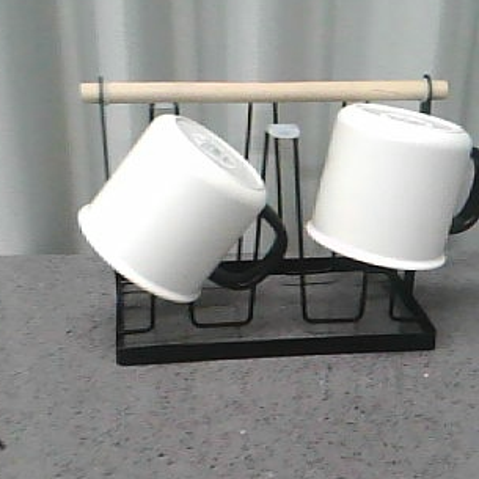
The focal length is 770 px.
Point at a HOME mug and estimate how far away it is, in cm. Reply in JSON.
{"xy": [184, 195], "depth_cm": 45.0}
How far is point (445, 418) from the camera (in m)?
0.49
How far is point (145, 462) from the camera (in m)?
0.44
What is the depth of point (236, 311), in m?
0.59
